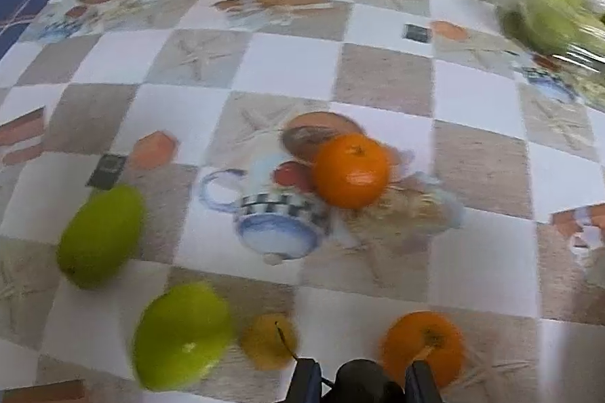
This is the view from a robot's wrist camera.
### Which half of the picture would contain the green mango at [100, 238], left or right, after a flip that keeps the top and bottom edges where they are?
Right

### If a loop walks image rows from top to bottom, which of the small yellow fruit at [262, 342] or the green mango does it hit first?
The green mango

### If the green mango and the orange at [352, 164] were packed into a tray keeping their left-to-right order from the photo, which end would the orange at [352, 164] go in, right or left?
Right

